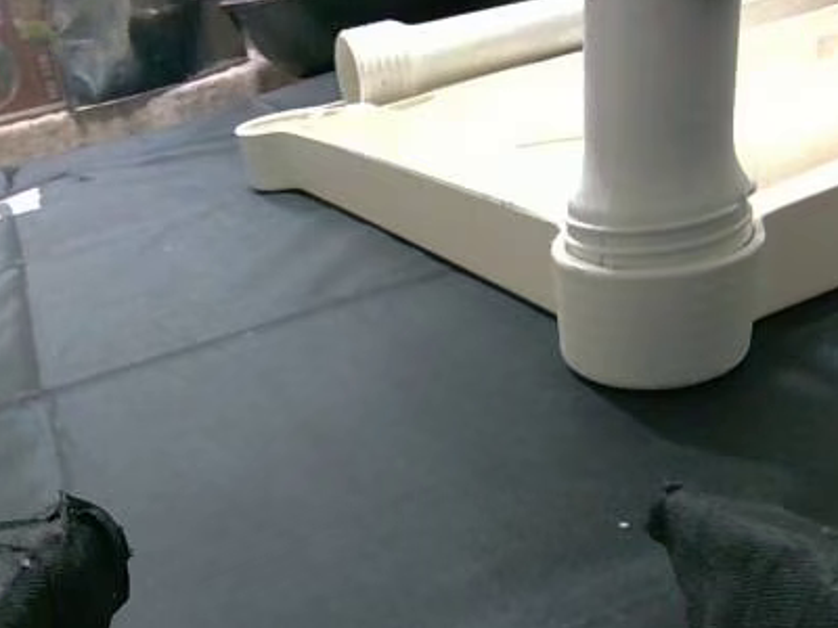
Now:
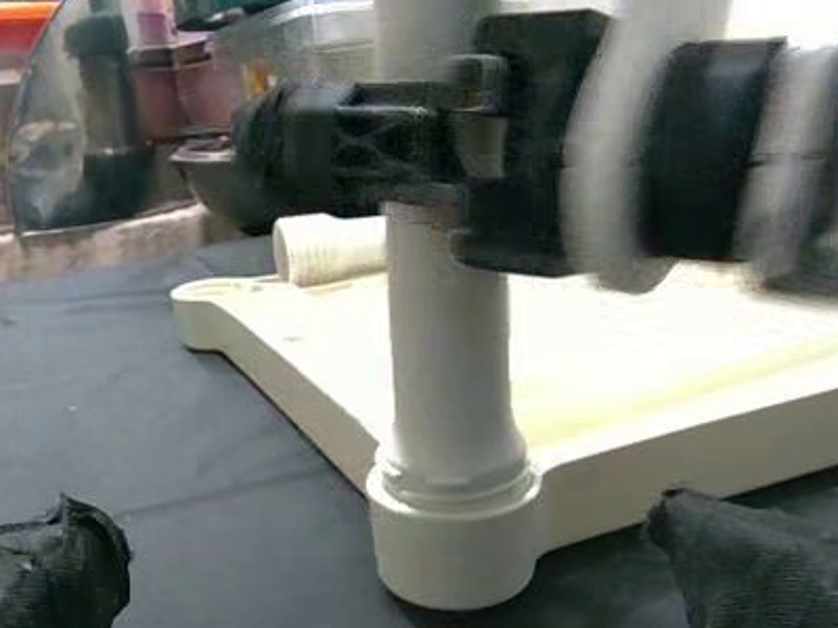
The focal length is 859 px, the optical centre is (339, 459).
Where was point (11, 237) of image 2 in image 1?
[65, 114]
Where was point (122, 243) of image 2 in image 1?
[178, 109]
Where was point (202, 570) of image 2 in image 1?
[340, 371]
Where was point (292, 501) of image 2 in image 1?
[421, 301]
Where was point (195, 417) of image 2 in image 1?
[297, 240]
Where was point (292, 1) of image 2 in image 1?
out of view
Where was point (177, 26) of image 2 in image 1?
out of view
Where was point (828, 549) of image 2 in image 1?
on the gripper
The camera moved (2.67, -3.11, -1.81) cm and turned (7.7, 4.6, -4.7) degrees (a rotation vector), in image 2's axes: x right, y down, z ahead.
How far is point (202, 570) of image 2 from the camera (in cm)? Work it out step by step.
Match in image 1: (340, 371)
Lens distortion: small
With the camera's turn undone = (340, 371) rotated by (-7.7, -4.6, 4.7) degrees = (273, 484)
Disparity in y = 484 - 570 = -86 px
Pixels from centre = 484 - 459 = 25 px
Depth = (focal length * move down - pixels from centre * move ahead) / disparity = (859 * (-3.11) - 25 * (-1.81)) / (-86) = (-2671.49 - (-45.25)) / (-86) = -2626.24 / (-86) = 30.5 cm
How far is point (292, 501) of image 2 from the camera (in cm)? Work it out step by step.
Match in image 1: (421, 301)
Lens distortion: small
With the camera's turn undone = (421, 301) rotated by (-7.7, -4.6, 4.7) degrees = (359, 423)
Disparity in y = 423 - 501 = -78 px
Pixels from centre = 423 - 459 = -36 px
Depth = (focal length * move down - pixels from centre * move ahead) / disparity = (859 * (-3.11) - (-36) * (-1.81)) / (-78) = (-2671.49 - 65.16) / (-78) = -2736.65 / (-78) = 35.1 cm
